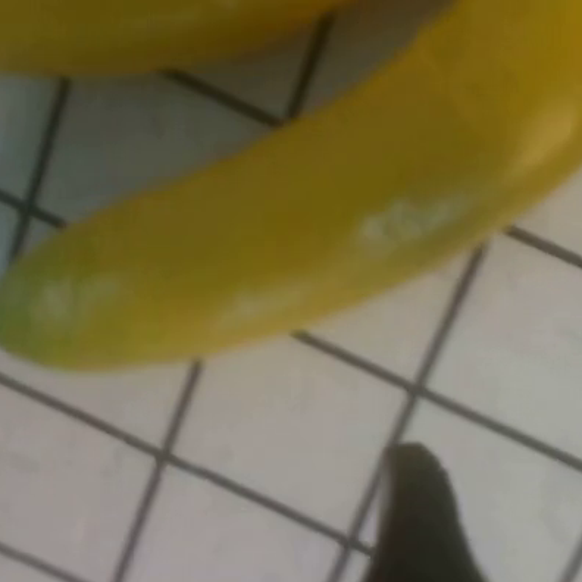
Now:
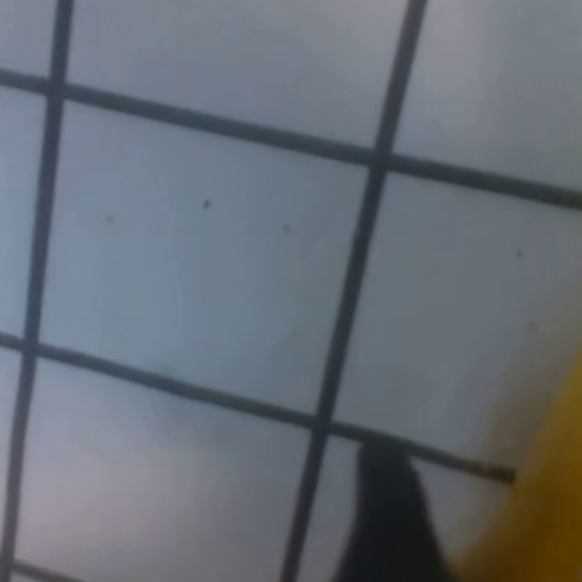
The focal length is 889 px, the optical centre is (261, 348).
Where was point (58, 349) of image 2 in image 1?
out of view
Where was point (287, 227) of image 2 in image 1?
out of view
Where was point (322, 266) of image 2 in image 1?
out of view
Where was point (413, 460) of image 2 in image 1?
on the gripper
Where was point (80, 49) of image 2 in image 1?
out of view
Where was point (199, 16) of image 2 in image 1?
out of view
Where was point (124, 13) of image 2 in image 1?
out of view
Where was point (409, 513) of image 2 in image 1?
on the gripper
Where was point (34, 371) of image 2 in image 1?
out of view
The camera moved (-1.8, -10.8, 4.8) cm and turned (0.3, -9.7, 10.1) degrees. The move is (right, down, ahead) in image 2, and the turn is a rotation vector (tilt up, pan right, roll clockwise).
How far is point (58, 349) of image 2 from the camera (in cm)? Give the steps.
Same point in image 1: out of view, so can't triangulate
Depth: about 17.5 cm
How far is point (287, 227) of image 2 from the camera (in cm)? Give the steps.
Same point in image 1: out of view, so can't triangulate
Depth: about 15.9 cm
